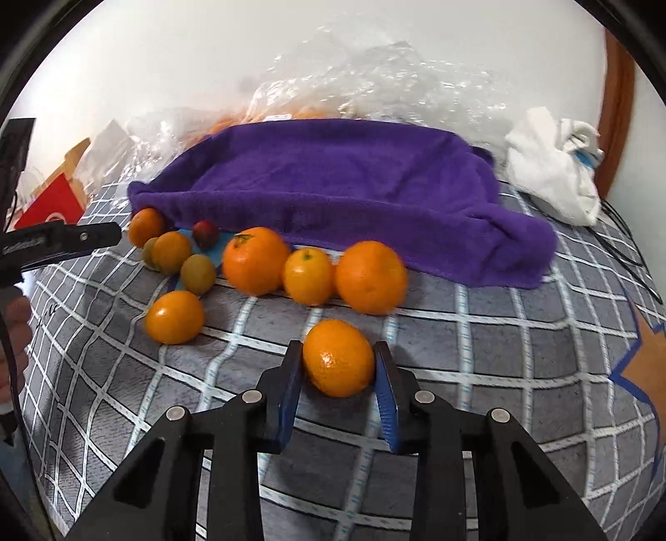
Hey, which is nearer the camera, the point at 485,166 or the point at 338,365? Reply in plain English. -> Of the point at 485,166 and the point at 338,365, nearest the camera position is the point at 338,365.
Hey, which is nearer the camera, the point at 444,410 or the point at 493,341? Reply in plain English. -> Of the point at 444,410 and the point at 493,341, nearest the camera position is the point at 444,410.
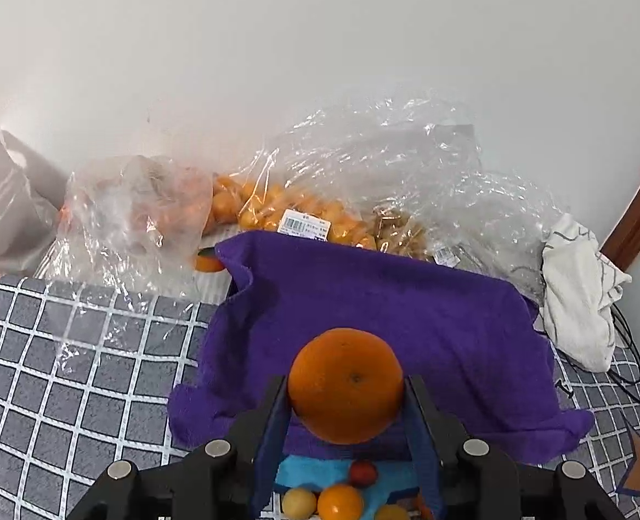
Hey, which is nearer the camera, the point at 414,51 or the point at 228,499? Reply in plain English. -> Of the point at 414,51 and the point at 228,499, nearest the camera position is the point at 228,499.
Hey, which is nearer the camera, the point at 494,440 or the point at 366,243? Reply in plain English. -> Of the point at 494,440 and the point at 366,243, nearest the camera position is the point at 494,440.
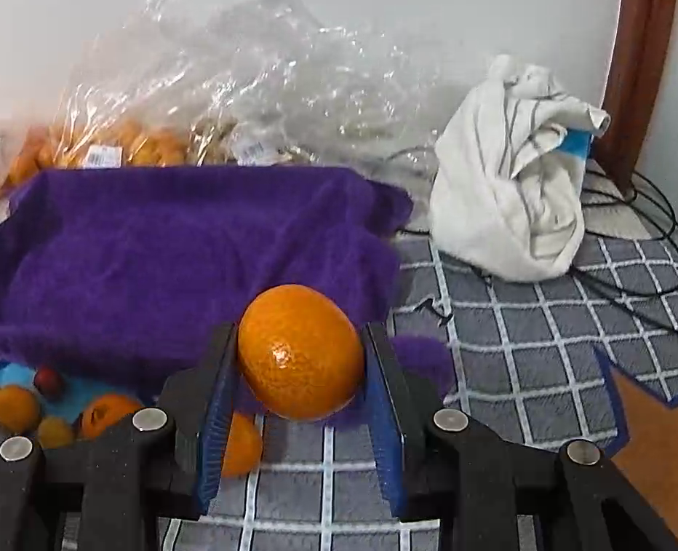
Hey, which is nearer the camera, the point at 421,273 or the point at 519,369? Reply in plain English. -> Of the point at 421,273 and the point at 519,369, nearest the camera position is the point at 519,369.
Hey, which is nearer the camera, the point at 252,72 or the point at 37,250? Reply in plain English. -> Of the point at 252,72 and the point at 37,250, nearest the camera position is the point at 37,250.
